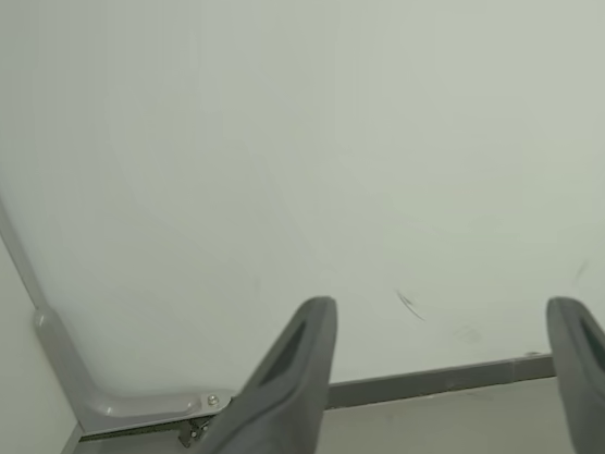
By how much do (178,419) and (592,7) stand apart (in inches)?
32.30

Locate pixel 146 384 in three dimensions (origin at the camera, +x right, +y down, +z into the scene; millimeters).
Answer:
(-242, 253, 913)

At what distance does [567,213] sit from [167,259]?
1.907 ft

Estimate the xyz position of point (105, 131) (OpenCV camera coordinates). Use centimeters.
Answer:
(-23.8, -11.8, 76.1)

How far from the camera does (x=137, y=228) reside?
0.806 meters

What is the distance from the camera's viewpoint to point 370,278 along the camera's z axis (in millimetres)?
796

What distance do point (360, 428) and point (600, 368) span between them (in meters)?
0.812

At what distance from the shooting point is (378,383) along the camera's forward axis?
864 millimetres

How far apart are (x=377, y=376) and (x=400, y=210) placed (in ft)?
0.977

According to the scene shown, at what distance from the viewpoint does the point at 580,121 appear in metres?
0.664

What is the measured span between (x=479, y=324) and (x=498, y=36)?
43.3cm

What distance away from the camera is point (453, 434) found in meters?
0.771

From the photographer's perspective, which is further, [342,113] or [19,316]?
[19,316]

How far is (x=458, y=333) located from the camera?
81.9 centimetres

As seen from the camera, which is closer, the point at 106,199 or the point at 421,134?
the point at 421,134

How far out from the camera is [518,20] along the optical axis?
63.2 centimetres

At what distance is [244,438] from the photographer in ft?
0.248

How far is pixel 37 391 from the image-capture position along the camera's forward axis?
2.608 ft

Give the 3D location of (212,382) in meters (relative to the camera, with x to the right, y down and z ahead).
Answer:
(-0.140, 0.252, 0.899)

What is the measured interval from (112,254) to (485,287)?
0.539 meters
